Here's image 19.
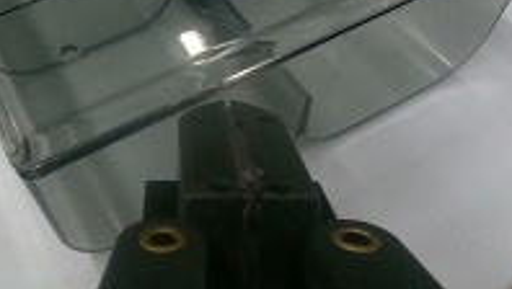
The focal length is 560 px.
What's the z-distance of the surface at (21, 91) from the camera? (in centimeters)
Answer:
14.9 centimetres
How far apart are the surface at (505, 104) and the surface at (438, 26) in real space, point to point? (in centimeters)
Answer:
4.0 centimetres
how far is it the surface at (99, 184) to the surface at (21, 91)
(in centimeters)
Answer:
6.4 centimetres
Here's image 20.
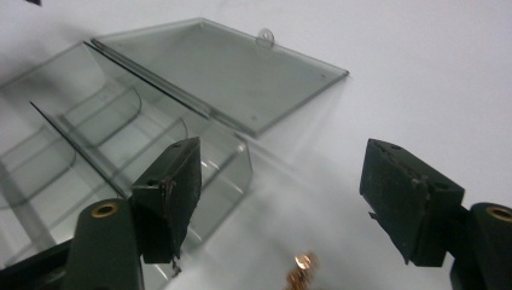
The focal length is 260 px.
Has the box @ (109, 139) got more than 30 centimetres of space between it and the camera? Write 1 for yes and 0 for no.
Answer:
0
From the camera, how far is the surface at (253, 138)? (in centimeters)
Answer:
19.3 centimetres
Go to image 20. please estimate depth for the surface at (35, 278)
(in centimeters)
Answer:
5.6 centimetres
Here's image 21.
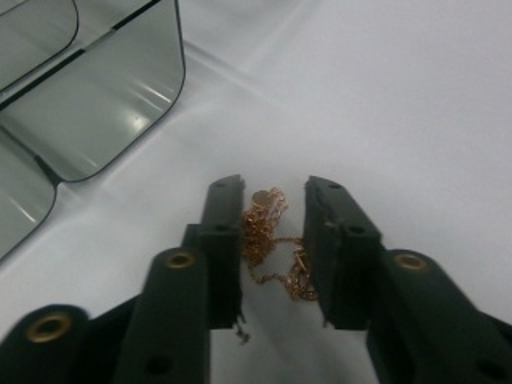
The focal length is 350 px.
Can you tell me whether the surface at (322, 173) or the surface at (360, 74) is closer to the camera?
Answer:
The surface at (322, 173)
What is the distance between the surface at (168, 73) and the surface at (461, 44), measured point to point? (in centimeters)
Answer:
13.5 centimetres
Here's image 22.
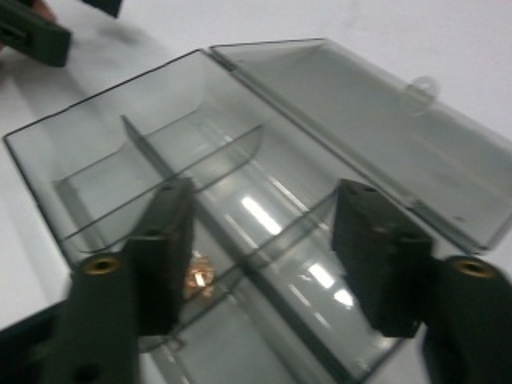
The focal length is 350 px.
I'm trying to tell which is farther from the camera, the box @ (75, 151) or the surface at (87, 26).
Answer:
The surface at (87, 26)
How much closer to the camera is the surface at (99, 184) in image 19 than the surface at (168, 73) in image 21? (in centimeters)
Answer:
4.3 centimetres
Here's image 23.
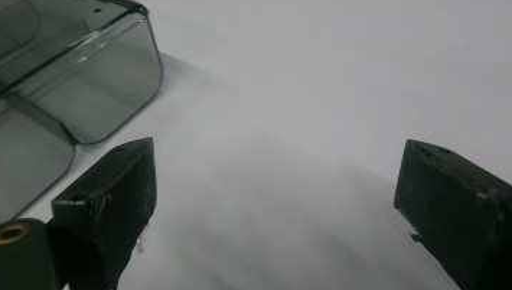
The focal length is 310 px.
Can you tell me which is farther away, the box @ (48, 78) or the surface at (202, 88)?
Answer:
The surface at (202, 88)
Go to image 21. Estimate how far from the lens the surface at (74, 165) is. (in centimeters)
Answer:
11.8 centimetres
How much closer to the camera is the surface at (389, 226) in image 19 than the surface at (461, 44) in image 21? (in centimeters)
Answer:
2.7 centimetres
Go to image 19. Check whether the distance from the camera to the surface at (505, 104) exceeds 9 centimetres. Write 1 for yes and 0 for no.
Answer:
1
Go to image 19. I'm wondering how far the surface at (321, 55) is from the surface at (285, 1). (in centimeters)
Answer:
6.8 centimetres
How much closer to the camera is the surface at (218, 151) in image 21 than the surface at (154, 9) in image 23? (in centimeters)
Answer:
11.1 centimetres
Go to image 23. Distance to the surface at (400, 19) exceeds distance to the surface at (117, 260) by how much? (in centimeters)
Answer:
14.9 centimetres
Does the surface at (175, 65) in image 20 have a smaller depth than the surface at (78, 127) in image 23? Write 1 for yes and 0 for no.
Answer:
0
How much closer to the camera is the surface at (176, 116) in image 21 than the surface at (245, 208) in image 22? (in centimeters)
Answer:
6.1 centimetres
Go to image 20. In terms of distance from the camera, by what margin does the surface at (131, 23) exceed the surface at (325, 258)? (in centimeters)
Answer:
17.7 centimetres
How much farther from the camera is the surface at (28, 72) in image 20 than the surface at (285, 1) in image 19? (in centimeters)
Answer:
10.2 centimetres
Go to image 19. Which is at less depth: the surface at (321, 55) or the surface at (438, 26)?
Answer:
The surface at (321, 55)
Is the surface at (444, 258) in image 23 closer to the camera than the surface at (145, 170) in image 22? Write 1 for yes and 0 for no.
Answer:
1
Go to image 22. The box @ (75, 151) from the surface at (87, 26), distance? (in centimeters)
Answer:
17.4 centimetres
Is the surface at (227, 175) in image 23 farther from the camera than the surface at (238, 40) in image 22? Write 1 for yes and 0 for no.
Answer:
0
